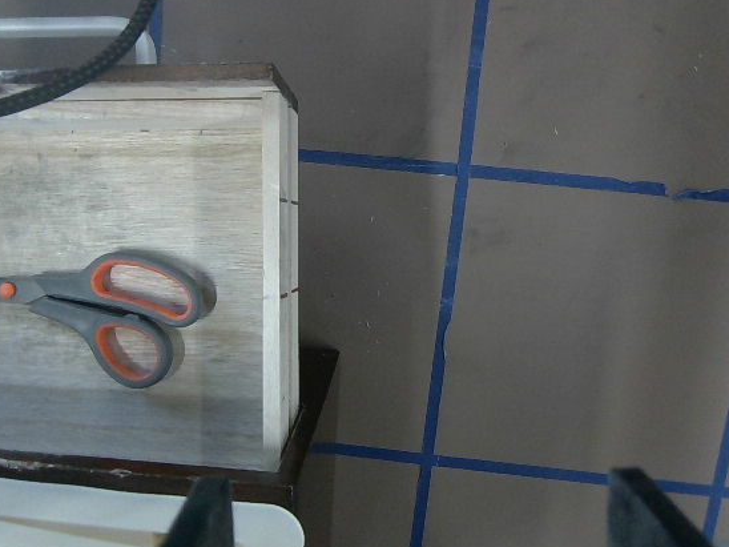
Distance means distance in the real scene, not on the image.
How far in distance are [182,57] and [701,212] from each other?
413 millimetres

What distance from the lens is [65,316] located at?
37.5cm

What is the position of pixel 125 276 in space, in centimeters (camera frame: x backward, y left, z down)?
(-37.9, 14.6, 0.2)

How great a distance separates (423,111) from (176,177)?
0.195 m

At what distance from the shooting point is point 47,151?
37.8 cm

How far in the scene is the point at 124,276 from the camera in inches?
14.92

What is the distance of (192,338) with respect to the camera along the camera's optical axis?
0.380 m

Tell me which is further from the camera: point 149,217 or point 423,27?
point 423,27

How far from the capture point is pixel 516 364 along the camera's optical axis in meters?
0.499

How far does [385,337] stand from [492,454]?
13.4cm

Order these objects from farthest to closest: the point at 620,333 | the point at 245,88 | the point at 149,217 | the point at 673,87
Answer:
the point at 620,333 > the point at 673,87 > the point at 149,217 > the point at 245,88

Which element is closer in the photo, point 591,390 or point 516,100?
point 516,100

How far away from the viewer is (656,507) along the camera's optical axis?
124 millimetres

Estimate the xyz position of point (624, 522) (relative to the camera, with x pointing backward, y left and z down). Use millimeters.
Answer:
(-136, -57, 55)

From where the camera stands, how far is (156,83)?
310 millimetres

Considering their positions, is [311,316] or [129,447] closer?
[129,447]

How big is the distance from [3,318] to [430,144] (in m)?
0.314

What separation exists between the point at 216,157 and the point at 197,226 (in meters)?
0.043

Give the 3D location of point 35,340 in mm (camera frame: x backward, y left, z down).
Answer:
(-385, 204, 41)

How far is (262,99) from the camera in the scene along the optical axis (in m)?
0.326

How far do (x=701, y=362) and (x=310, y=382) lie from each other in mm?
310

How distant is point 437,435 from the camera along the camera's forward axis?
20.26 inches

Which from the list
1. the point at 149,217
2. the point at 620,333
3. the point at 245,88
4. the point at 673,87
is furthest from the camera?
the point at 620,333
